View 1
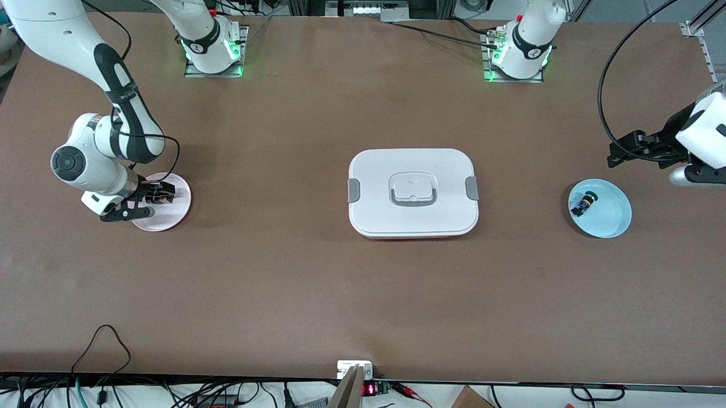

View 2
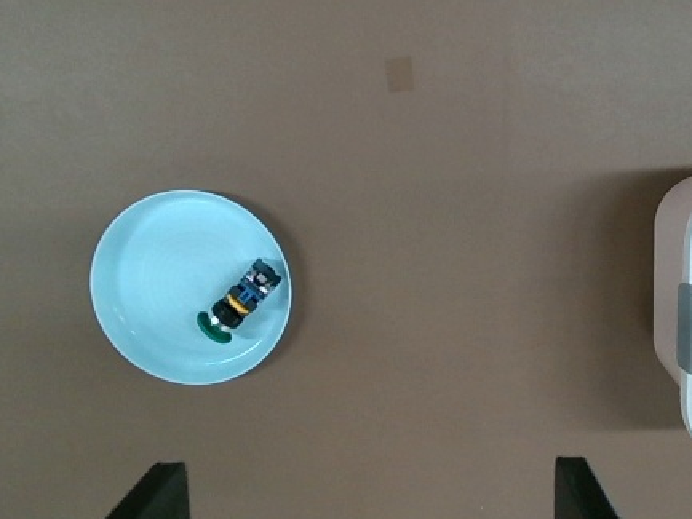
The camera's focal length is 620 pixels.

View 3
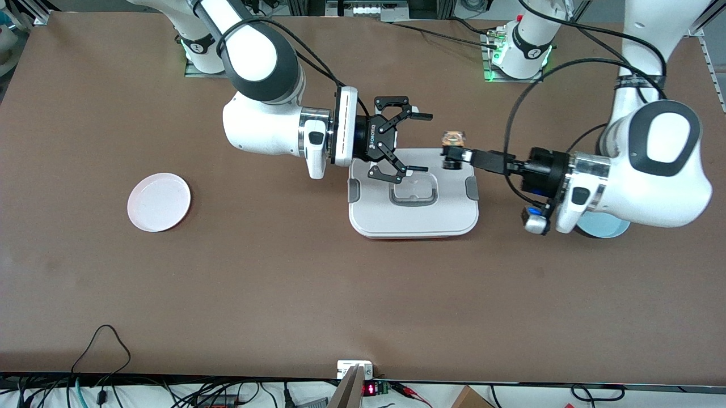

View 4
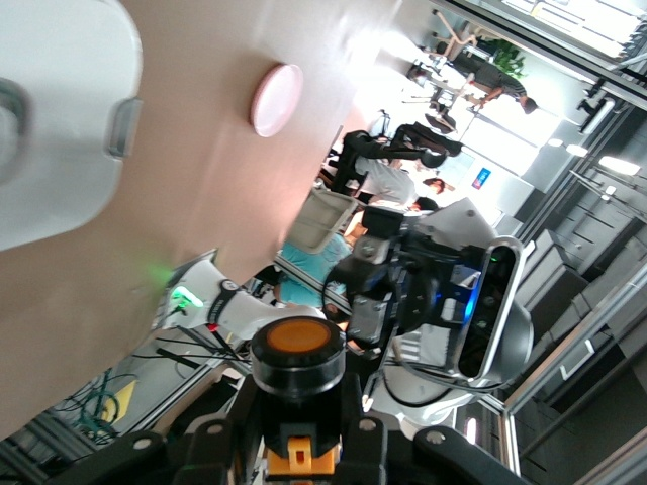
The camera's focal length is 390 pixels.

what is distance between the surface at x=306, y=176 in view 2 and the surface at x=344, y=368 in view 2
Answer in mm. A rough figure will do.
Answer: 189 millimetres
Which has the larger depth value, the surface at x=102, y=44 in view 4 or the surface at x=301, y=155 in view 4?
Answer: the surface at x=301, y=155 in view 4
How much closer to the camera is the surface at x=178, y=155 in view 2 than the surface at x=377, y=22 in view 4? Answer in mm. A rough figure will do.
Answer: 743 millimetres
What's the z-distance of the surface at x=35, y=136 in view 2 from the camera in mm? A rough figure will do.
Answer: 595 millimetres
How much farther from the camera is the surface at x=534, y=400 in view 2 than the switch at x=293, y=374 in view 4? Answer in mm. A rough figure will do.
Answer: 465 millimetres
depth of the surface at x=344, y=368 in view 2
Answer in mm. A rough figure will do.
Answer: 611 millimetres
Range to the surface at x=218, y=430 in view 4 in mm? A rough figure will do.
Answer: 116 millimetres
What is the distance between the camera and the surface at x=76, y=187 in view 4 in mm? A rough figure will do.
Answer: 408 millimetres
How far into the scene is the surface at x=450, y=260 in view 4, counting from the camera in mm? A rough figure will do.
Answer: 341 millimetres
